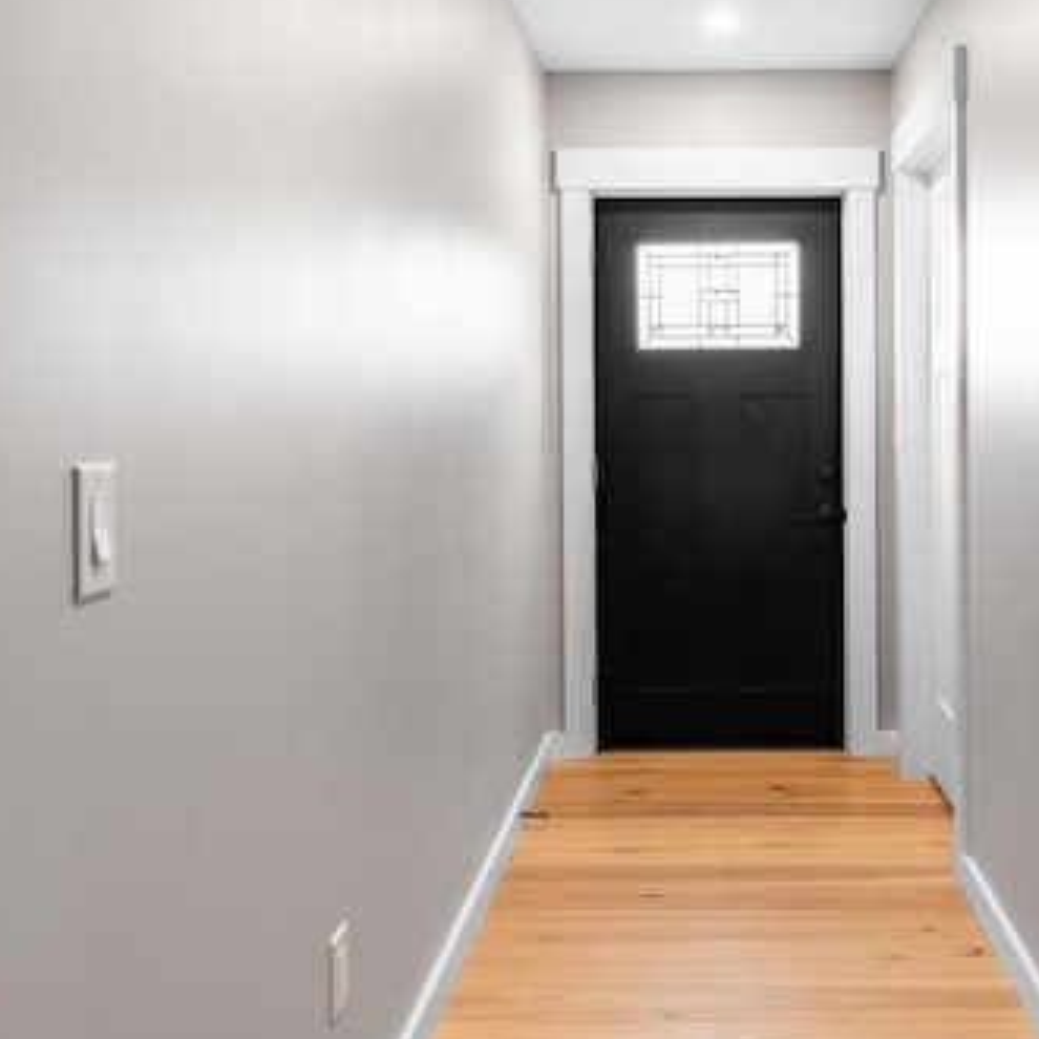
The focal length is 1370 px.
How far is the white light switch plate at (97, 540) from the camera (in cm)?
115.5
